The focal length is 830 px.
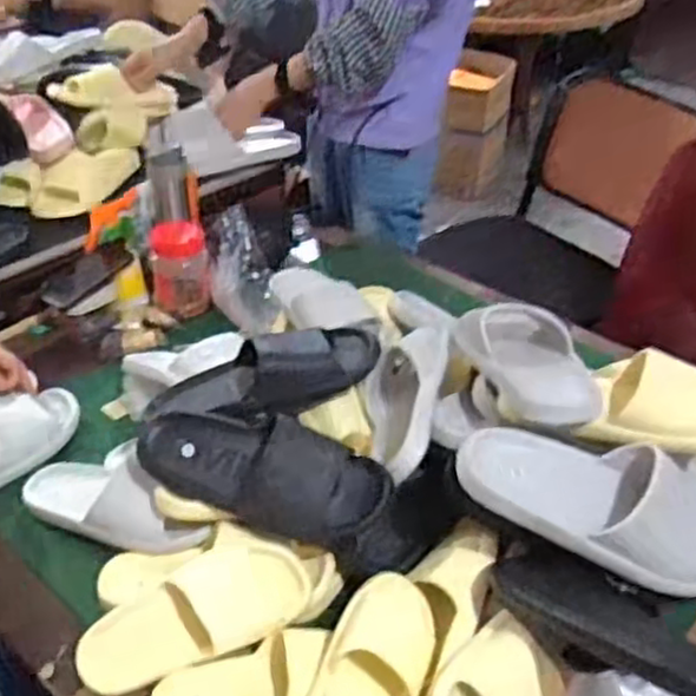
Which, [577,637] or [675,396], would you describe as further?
[675,396]

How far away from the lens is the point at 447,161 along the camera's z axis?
2.581 m

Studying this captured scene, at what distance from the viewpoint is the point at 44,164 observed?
1352 millimetres

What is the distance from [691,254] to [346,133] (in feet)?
2.092

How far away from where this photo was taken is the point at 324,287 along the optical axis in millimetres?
1115

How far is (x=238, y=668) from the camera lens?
2.677 feet

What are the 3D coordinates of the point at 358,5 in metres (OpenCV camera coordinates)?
(0.009, -0.509, 1.349)

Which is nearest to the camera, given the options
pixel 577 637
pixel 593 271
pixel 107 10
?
pixel 577 637

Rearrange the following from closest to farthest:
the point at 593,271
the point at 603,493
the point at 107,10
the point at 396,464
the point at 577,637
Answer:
the point at 577,637
the point at 603,493
the point at 396,464
the point at 593,271
the point at 107,10

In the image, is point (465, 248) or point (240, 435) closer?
point (240, 435)

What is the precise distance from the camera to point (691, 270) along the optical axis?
1.553 metres

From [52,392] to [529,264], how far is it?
110.3 cm

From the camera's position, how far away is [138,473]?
0.902 metres

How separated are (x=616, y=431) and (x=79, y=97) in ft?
3.467

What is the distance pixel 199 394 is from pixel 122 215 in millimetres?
477

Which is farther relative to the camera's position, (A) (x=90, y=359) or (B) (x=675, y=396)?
(A) (x=90, y=359)

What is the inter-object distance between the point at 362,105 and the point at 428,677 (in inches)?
38.82

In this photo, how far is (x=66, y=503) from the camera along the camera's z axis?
0.938 m

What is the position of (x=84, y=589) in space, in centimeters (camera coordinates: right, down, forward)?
(-29.3, 26.8, 87.0)

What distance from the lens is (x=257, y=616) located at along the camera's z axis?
0.779 meters

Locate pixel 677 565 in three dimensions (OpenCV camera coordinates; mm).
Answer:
(293, 197, 751)

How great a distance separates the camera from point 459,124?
2.511 m

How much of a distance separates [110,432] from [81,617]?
1.063ft
